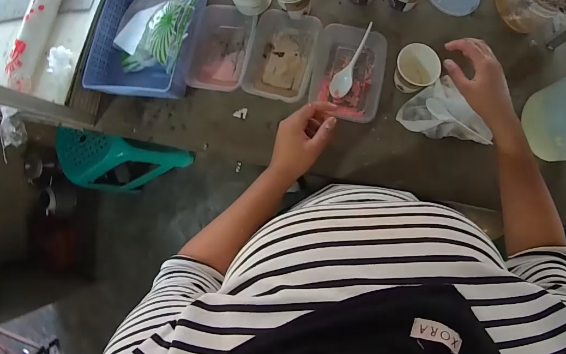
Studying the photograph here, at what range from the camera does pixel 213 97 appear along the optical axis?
621mm

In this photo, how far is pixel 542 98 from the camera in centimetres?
49.5

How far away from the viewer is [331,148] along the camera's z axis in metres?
0.602

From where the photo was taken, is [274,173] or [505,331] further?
[274,173]

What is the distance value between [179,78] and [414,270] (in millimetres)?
526

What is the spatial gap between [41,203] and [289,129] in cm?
173.9

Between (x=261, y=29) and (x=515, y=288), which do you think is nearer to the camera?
(x=515, y=288)

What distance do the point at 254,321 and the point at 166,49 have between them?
49.9 centimetres

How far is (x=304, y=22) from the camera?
1.992ft

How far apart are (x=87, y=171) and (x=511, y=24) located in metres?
1.366

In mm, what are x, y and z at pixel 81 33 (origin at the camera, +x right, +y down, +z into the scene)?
(-416, -296, 556)

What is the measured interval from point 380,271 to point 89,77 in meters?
0.635

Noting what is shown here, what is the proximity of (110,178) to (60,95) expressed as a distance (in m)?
0.950

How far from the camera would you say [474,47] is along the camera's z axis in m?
0.402

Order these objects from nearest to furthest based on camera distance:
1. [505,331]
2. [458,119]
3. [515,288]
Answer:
[505,331]
[515,288]
[458,119]

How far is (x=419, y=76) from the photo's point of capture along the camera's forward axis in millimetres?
575

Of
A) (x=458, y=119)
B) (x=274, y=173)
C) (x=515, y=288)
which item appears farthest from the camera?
(x=458, y=119)

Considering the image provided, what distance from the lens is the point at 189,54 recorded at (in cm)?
60.8

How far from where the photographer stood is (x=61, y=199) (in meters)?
1.604

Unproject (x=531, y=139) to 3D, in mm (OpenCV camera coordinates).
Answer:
(500, -71, 532)

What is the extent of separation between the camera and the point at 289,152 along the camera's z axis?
19.18 inches

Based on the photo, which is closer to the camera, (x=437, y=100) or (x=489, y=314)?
(x=489, y=314)

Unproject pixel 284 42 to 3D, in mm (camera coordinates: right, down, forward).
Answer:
(4, -259, 612)
